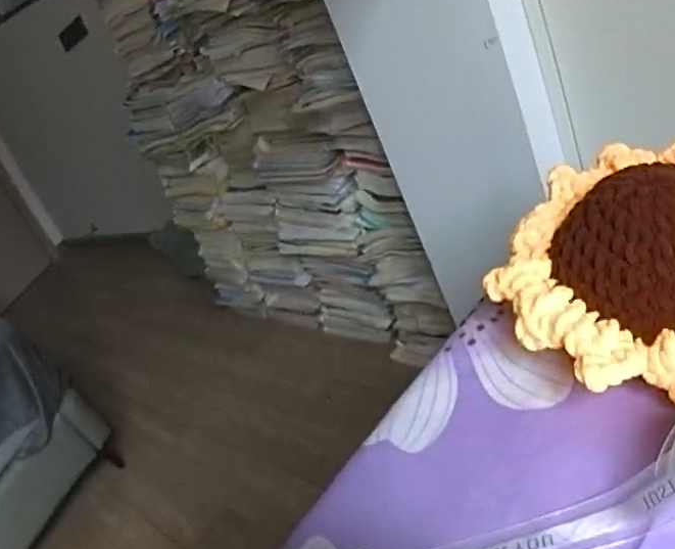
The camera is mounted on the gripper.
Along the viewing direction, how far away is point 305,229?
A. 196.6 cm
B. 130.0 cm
B.
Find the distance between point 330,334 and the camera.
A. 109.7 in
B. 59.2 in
B.
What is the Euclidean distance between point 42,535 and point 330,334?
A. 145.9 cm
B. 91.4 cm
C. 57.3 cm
B.
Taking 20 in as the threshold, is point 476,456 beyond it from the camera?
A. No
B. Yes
A.
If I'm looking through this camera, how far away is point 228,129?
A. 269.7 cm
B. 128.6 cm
B.
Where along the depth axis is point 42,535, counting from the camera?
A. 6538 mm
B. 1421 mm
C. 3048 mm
B.
